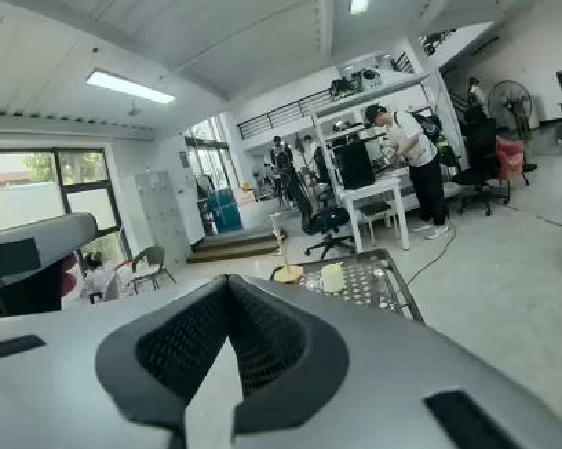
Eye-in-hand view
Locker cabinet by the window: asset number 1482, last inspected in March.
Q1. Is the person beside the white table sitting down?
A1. No, that person is standing.

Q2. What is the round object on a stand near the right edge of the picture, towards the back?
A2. A large fan

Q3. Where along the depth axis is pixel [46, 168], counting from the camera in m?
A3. 1.71 m.

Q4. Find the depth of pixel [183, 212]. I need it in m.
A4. 3.66 m.

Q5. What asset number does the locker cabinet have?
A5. The locker cabinet's asset number is 1482.

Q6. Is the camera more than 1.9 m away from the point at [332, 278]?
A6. No.

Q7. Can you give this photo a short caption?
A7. A bright workshop seen over a gripper

